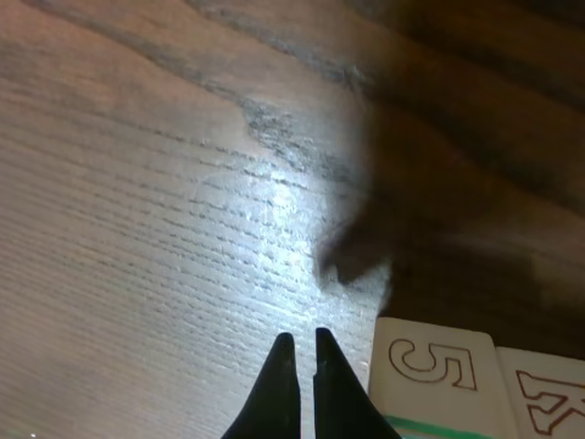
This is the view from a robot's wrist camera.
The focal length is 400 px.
distance from camera to the point at [157, 389]? (Unit: centimetres) Digits only.
Answer:
15.0
What's the depth to the point at [268, 259]? (Unit: centimetres) Digits only.
Answer:
10.9
Between the point at [118, 276] and the point at [157, 129], which is nearer the lens?
Answer:
point at [157, 129]
